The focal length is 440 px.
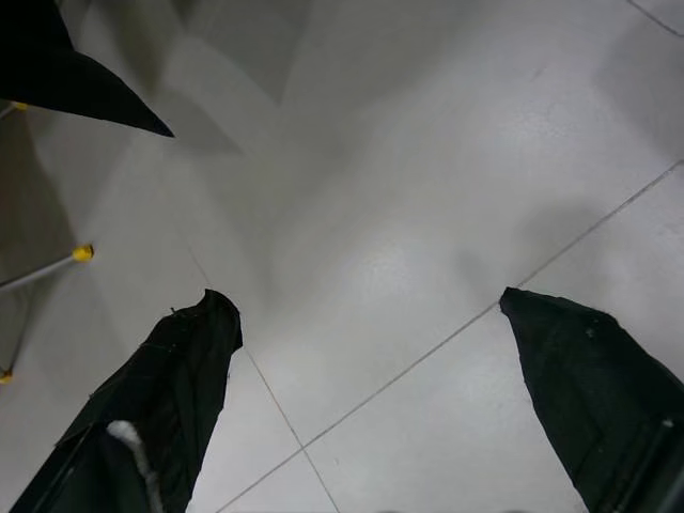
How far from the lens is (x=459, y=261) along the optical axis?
51.5 centimetres

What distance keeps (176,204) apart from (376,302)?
45.4 cm

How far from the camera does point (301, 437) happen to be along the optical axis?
0.65 m

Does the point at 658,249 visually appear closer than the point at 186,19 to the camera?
Yes

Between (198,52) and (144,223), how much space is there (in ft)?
1.13

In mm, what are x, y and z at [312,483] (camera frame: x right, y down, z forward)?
(-44, 340, 660)

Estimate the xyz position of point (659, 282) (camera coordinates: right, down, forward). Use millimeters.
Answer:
(321, 25, 439)

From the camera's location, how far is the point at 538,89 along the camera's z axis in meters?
0.47

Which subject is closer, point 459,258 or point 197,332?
point 197,332

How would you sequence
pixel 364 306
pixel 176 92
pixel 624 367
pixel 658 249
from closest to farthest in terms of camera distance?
pixel 624 367
pixel 658 249
pixel 364 306
pixel 176 92

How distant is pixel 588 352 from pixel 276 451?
27.63 inches

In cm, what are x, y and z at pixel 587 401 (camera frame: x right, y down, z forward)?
(4.1, 2.4, 7.3)

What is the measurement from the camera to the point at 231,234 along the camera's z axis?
0.75m

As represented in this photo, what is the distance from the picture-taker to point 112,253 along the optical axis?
96.2 cm

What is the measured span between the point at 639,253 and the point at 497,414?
0.23 m

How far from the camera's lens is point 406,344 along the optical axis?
0.56 metres

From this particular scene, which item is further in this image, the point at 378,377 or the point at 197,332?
the point at 378,377

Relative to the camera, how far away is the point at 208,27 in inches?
29.25

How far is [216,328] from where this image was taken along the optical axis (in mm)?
91

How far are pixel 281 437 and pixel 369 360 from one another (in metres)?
0.22

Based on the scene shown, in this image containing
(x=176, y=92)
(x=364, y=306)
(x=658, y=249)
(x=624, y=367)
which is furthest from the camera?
(x=176, y=92)

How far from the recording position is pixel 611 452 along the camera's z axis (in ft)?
0.22

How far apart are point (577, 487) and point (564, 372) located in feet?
0.07
